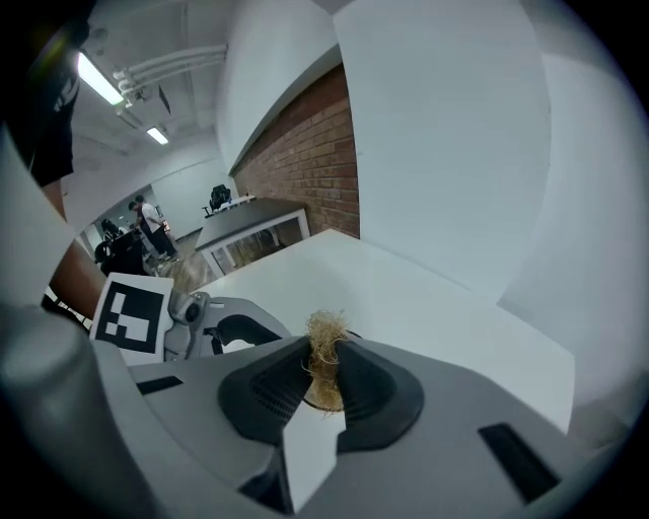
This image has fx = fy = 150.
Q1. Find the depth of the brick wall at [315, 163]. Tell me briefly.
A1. That's 77 cm.

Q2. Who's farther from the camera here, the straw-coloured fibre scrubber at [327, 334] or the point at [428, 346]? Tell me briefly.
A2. It would be the point at [428, 346].

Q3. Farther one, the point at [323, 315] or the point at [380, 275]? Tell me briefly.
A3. The point at [380, 275], by depth.

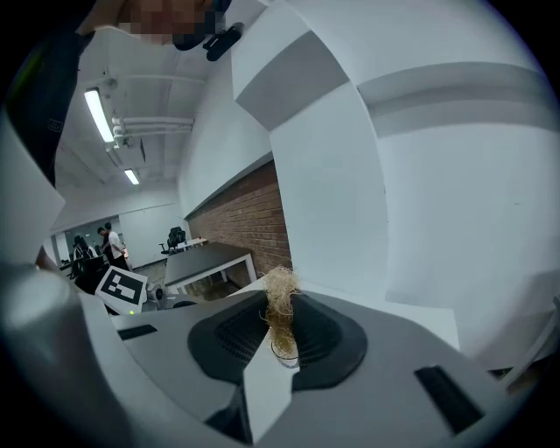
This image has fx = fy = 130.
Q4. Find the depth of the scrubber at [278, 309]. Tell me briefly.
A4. That's 10 cm.

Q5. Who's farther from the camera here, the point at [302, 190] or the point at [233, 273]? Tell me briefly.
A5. It would be the point at [233, 273].

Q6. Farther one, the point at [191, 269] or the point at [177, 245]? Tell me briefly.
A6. The point at [177, 245], by depth.

